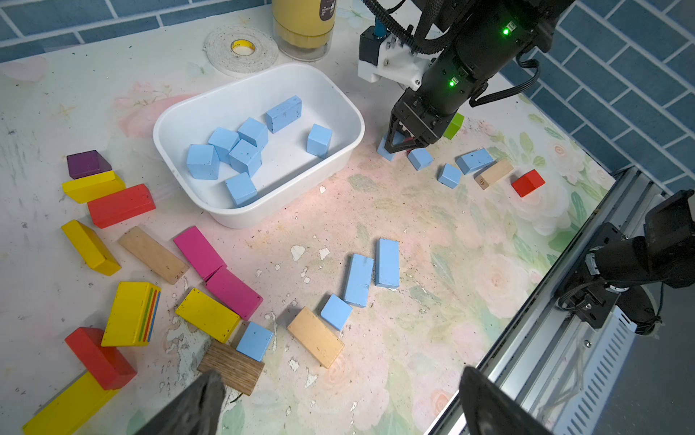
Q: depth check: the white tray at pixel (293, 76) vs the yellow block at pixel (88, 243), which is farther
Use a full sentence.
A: Checking the white tray at pixel (293, 76) against the yellow block at pixel (88, 243), the farther from the camera turns out to be the white tray.
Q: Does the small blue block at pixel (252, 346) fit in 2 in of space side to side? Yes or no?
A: yes
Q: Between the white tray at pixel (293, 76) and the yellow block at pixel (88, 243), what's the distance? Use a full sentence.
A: Taking depth into account, the white tray at pixel (293, 76) and the yellow block at pixel (88, 243) are 12.3 in apart.
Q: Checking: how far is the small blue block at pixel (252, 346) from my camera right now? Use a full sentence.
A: Seen from the camera, the small blue block at pixel (252, 346) lies at a depth of 10.1 in.
